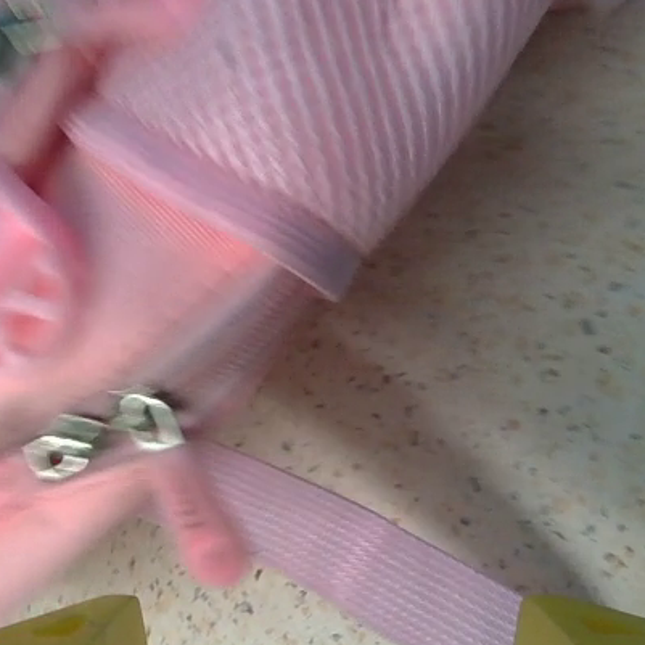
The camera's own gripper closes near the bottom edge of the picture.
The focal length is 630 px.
Lateral shift needed to align the end effector with the soft pink fabric backpack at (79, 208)?
Options: left by 0.044 meters | right by 0.044 meters
left by 0.044 meters
On the wrist camera, does the arm need to shift up or down to be pointed dead at the soft pink fabric backpack?
Options: down | up
up
What advance is still needed to bring the fingertips level with the soft pink fabric backpack?
Options: 0.047 meters | 0.100 meters
0.047 meters
